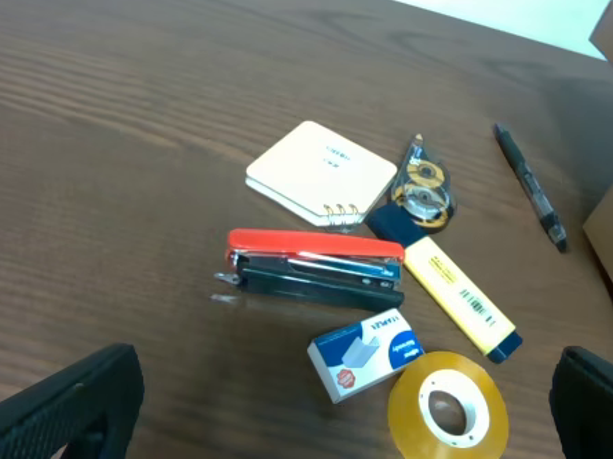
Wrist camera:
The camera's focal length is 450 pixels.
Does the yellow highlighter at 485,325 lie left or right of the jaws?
right
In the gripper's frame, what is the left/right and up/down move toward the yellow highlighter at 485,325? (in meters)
right: 0.08 m, down: 0.10 m
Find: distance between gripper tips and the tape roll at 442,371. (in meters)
0.14 m
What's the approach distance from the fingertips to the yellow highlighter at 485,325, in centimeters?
13 cm
